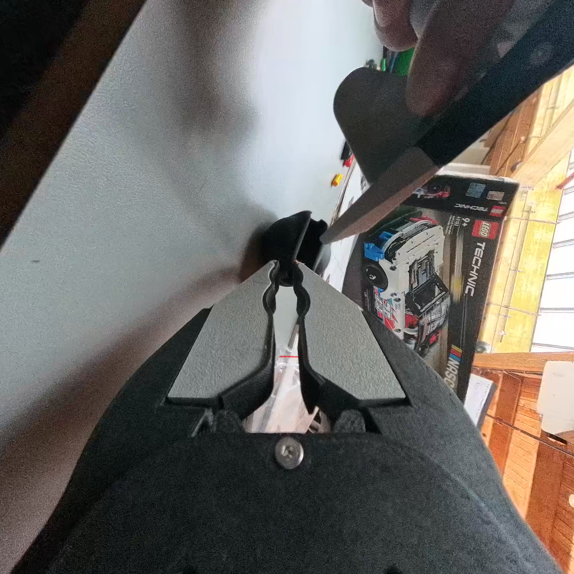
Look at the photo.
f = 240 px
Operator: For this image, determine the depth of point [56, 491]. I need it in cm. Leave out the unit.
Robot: 9.2
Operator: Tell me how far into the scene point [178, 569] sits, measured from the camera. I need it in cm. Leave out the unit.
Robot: 3.6
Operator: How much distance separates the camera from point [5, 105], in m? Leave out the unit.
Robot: 0.060
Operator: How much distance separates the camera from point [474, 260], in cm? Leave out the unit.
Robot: 47.1
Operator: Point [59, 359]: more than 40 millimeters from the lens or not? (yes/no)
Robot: Yes.
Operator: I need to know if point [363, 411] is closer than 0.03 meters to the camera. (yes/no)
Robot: No.
